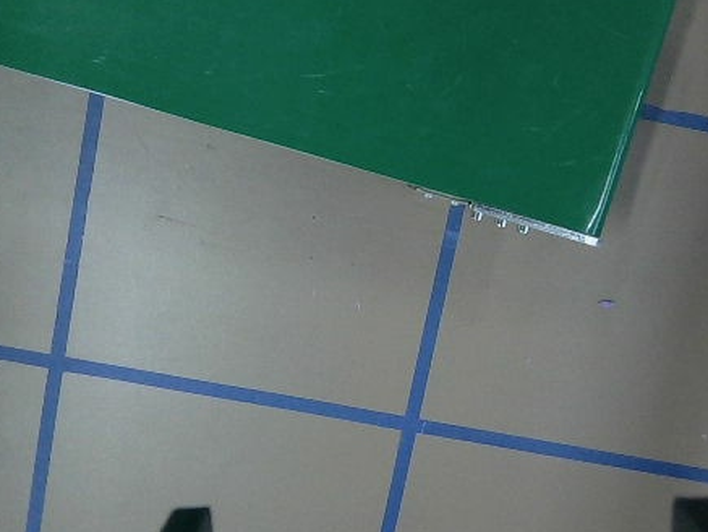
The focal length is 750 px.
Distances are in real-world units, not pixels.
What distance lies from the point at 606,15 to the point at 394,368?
0.261 meters

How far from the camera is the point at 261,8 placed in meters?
0.406

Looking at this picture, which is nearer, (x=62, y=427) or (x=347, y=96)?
(x=347, y=96)

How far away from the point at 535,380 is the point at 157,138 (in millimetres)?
300

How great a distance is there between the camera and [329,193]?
1.617 ft

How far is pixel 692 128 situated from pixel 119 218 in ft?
1.254

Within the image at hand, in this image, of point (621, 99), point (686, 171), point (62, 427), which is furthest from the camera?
point (62, 427)

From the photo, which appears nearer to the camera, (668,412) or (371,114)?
(371,114)

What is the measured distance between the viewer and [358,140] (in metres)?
0.416

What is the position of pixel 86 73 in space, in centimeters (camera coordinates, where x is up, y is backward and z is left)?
(10.5, -41.1, 14.6)

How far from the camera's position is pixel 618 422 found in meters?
0.518

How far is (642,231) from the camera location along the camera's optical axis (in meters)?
0.494

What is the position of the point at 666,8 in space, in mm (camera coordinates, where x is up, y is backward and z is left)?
(142, -402, -173)

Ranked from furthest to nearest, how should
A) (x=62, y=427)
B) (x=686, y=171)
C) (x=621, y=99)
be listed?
(x=62, y=427), (x=686, y=171), (x=621, y=99)

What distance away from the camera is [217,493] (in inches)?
20.90

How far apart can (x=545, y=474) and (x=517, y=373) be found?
7.6 cm

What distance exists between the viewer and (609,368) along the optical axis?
51.1 centimetres

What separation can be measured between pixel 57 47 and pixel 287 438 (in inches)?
11.31

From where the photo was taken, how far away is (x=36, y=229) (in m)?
0.500

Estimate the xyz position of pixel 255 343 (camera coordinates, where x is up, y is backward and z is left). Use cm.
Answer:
(-5.2, -51.2, 6.6)

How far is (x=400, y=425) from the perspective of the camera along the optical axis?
1.707ft

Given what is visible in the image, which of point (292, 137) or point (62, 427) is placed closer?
point (292, 137)

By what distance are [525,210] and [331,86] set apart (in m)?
0.130
